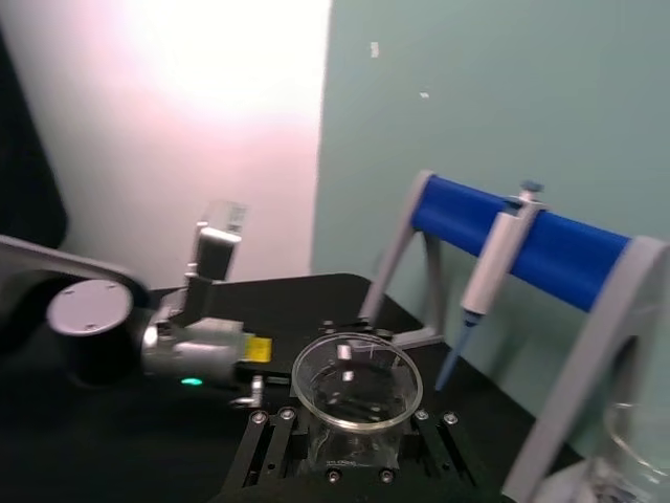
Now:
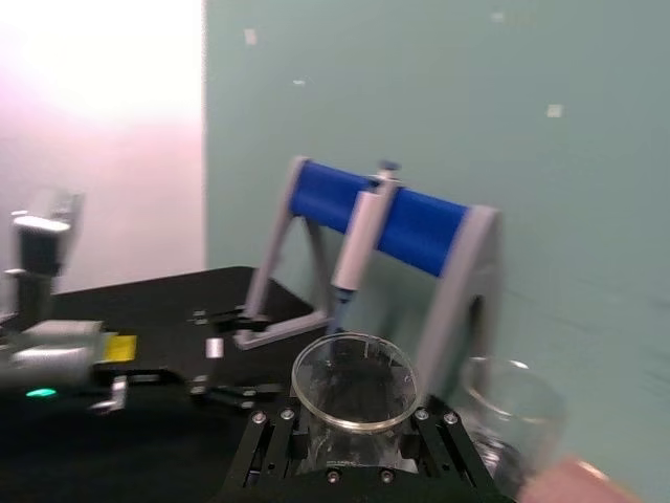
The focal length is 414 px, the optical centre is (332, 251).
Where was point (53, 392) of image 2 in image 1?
[200, 382]
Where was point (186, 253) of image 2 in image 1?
[292, 256]
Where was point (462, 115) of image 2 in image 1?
[618, 133]
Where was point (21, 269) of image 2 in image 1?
[195, 273]
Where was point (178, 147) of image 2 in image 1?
[294, 155]
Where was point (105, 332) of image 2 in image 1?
[245, 333]
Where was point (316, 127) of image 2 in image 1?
[439, 141]
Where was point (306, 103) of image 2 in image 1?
[430, 116]
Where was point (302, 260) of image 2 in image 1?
[412, 274]
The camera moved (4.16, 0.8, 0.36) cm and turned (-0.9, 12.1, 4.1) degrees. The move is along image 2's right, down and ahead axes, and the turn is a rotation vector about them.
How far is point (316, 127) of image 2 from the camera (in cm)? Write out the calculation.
In image 1: (439, 141)
Lens distortion: small
With the camera's turn undone = (439, 141) rotated by (0.9, -12.1, -4.1) degrees = (342, 133)
Parallax in x = 342 - 316 = 26 px
Pixels from centre = 342 - 332 = 10 px
Depth = (focal length · move right - pixels from centre · move ahead) / parallax = (414 · 4.16 - 10 · 0.36) / 26 = (1722.24 - 3.6) / 26 = 1718.64 / 26 = 66.1 cm
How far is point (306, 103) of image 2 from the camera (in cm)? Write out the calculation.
In image 1: (430, 116)
Lens distortion: small
With the camera's turn undone = (430, 116) rotated by (0.9, -12.1, -4.1) degrees = (331, 109)
Parallax in x = 331 - 306 = 25 px
Pixels from centre = 331 - 332 = -1 px
Depth = (focal length · move right - pixels from centre · move ahead) / parallax = (414 · 4.16 - (-1) · 0.36) / 25 = (1722.24 - (-0.36)) / 25 = 1722.6 / 25 = 68.9 cm
